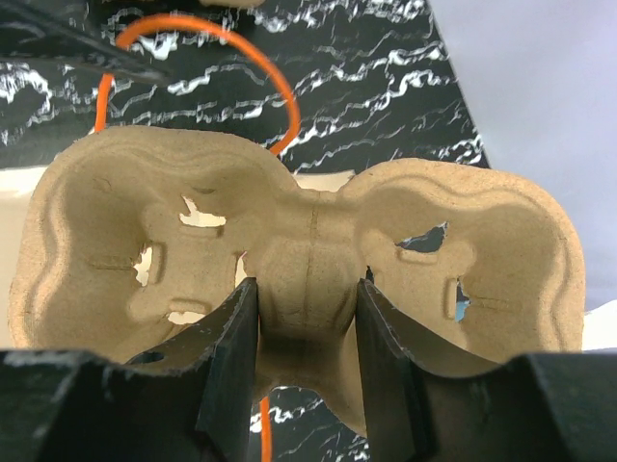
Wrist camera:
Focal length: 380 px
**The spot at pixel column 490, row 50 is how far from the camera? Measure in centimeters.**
approximately 53.4 centimeters

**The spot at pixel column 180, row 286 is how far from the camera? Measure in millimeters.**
approximately 175 millimeters

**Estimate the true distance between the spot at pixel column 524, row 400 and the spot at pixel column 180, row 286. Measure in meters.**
approximately 0.163 meters

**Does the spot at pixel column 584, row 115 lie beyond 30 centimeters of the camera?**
yep

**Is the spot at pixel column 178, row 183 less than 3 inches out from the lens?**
nope

